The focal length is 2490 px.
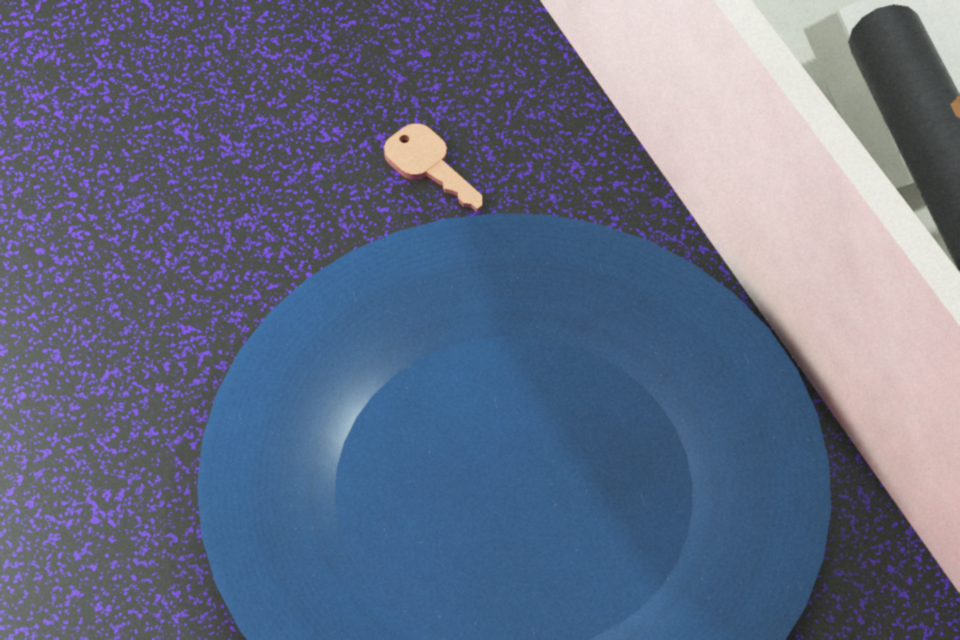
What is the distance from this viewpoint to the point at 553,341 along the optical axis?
0.89 m

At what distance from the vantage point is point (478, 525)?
2.788 ft

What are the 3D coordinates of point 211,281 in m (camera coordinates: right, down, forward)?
(-0.098, -0.014, 0.906)

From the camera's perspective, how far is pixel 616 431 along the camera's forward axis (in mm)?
870

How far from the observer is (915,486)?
839mm

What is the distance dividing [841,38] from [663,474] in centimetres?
17.2

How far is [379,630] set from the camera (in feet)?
2.71

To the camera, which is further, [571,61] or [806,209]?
[571,61]

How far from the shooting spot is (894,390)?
0.82 meters

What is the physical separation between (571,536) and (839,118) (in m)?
0.17

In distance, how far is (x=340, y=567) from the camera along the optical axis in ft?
2.75

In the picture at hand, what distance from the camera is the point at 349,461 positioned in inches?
33.95

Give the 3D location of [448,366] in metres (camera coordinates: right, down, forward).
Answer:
(-0.011, 0.016, 0.883)

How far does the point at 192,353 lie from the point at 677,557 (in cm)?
18.9

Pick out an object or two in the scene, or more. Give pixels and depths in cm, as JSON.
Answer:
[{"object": "key", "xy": [428, 162], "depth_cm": 93.0}]

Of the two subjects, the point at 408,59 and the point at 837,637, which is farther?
the point at 408,59

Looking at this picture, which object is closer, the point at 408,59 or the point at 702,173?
the point at 702,173

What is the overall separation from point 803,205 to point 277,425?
196 millimetres
